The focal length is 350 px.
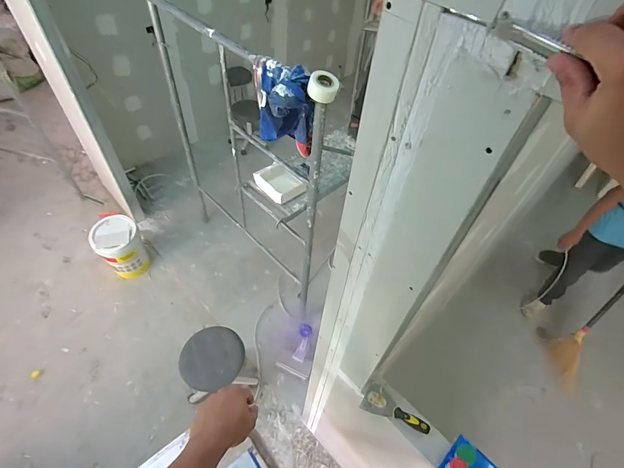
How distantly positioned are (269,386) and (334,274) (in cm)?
170.2

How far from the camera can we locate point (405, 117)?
17.90 inches

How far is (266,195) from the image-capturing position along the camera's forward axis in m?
2.003

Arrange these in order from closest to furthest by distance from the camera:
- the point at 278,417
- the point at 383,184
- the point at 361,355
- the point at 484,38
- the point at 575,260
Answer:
1. the point at 484,38
2. the point at 383,184
3. the point at 361,355
4. the point at 278,417
5. the point at 575,260

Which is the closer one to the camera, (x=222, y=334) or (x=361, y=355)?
(x=361, y=355)

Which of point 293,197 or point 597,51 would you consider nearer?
point 597,51

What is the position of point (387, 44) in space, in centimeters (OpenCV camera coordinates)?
(9.0, -22.7, 41.6)

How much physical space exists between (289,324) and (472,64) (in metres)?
2.187

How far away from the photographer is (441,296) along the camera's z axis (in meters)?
2.481

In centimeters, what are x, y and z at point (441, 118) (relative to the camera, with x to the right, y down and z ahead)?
(15.6, -13.9, 41.8)

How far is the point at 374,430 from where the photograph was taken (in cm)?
151.6

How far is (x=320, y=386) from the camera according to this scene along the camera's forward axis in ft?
4.551

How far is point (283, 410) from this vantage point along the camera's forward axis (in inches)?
84.69

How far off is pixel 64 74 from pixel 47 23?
31.7 centimetres

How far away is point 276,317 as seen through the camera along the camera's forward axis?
2.424 m

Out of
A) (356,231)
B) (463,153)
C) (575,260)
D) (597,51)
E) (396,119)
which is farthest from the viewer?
(575,260)

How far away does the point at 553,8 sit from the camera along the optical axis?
0.966 ft

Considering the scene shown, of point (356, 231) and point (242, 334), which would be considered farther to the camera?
point (242, 334)

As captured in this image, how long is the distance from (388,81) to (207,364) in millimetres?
1804

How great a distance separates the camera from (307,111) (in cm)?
131.2

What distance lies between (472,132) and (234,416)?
53.3cm

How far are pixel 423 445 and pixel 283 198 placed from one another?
1.377 metres

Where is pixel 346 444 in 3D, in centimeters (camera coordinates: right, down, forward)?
(17.3, 104.4, 172.2)
